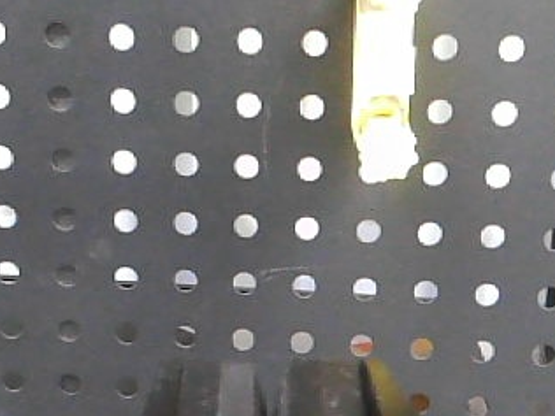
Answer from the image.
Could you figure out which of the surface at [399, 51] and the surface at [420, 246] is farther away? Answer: surface at [420, 246]
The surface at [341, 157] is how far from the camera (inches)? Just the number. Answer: 8.8
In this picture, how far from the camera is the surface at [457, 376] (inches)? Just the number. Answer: 9.3
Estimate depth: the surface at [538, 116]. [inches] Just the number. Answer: 8.6
